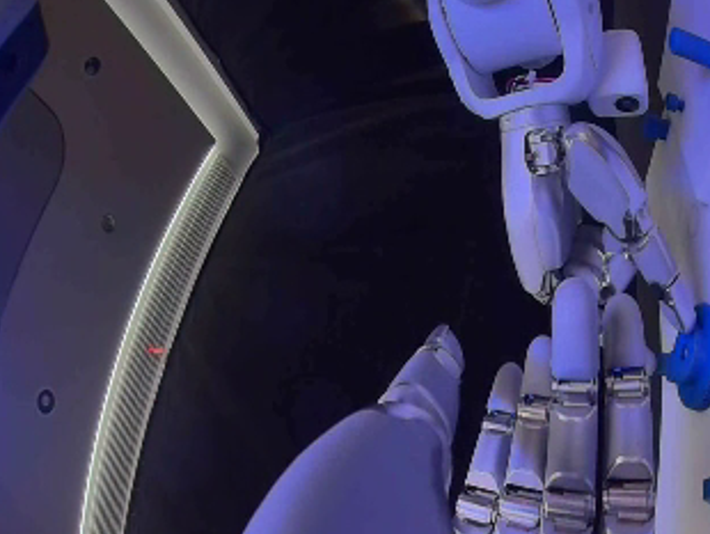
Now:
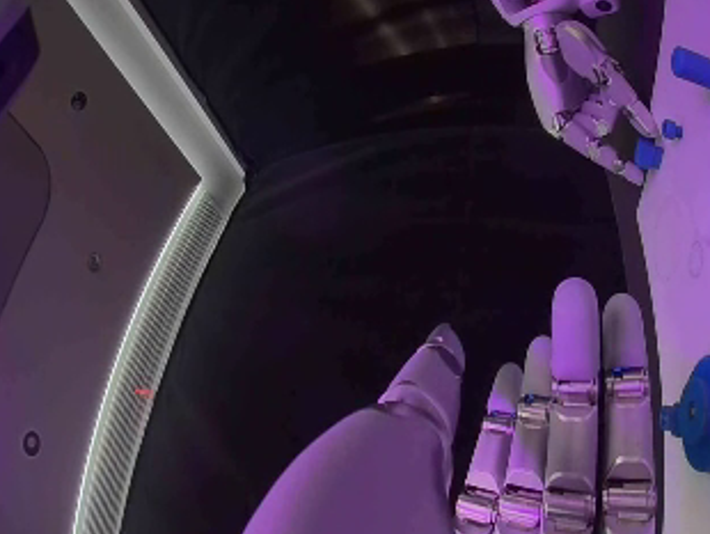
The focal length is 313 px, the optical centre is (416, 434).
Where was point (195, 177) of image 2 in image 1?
[209, 139]
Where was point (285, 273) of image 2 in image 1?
[299, 233]
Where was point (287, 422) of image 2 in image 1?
[300, 376]
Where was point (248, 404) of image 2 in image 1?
[262, 359]
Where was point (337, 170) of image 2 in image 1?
[352, 133]
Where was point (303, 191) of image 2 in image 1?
[318, 153]
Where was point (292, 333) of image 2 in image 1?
[306, 290]
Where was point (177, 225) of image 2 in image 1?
[191, 187]
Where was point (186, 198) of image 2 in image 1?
[200, 159]
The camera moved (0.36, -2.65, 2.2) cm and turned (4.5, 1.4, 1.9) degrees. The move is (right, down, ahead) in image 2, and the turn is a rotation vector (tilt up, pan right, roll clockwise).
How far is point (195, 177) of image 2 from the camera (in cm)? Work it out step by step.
Match in image 1: (209, 139)
Lens distortion: too large to triangulate
Depth ≈ 109.5 cm
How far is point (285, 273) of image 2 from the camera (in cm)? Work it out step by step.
Match in image 1: (299, 233)
Lens distortion: too large to triangulate
Depth ≈ 92.0 cm
